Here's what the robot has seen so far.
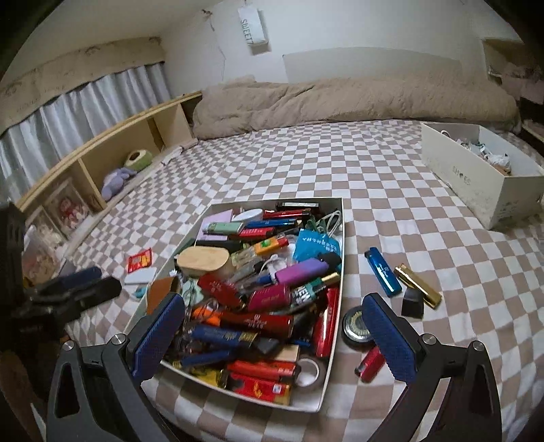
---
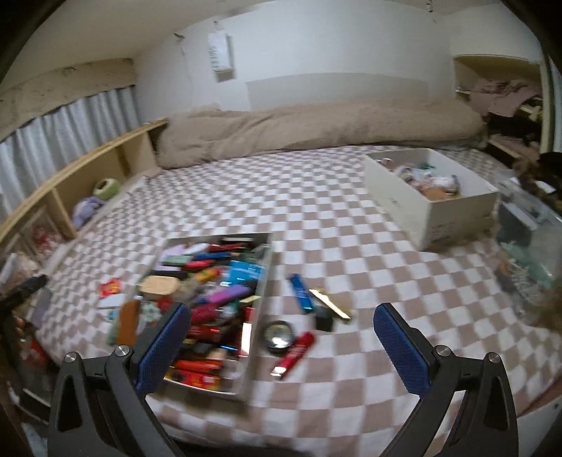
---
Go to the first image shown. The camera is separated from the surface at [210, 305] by 206 mm.
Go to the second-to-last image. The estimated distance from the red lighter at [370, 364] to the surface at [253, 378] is 107 mm.
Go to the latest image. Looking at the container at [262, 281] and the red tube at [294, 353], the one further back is the container.
